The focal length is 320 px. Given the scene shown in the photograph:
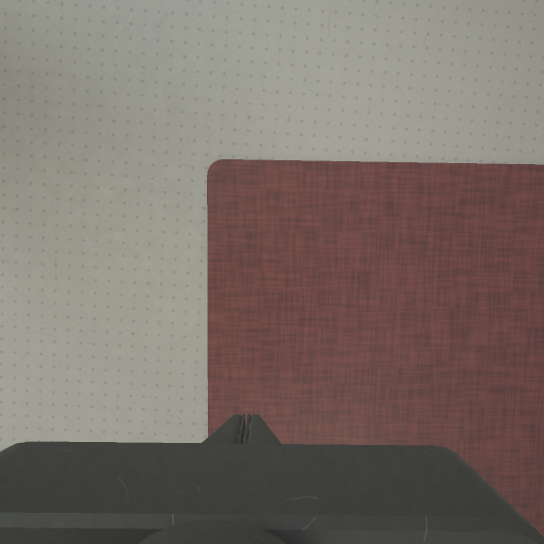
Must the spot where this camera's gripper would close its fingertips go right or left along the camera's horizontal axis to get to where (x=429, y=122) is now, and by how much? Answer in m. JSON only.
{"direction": "right", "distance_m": 0.122}

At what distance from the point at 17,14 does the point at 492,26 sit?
1.050 ft

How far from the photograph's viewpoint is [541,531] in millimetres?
246

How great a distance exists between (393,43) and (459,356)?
0.736 ft

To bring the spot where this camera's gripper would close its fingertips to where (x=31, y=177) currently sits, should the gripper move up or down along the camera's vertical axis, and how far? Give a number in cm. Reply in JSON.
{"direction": "up", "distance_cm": 13.7}

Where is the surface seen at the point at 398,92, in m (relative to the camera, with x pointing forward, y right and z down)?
(0.224, 0.088, -0.124)

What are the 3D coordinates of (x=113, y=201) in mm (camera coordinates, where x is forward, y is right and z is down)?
(224, -110, -49)

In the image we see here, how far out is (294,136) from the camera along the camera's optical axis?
0.735 feet

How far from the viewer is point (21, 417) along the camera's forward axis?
23.2 cm

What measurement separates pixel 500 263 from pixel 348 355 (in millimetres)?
127

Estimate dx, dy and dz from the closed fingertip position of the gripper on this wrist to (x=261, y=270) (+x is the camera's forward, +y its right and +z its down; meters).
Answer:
(0.072, 0.005, -0.073)

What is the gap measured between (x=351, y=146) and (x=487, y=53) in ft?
0.37

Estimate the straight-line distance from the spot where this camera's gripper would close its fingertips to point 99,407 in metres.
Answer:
0.14

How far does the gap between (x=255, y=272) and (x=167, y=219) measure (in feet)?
0.23

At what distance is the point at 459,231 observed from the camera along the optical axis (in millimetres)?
230

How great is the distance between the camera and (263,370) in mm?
233

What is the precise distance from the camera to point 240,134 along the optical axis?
223 millimetres

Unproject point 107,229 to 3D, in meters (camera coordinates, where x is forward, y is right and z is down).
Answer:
(0.225, -0.114, -0.029)

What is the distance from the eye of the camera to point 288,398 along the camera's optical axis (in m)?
0.23

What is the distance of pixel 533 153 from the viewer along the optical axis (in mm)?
228

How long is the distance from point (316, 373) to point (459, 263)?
0.425ft

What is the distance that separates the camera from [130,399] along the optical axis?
0.765ft
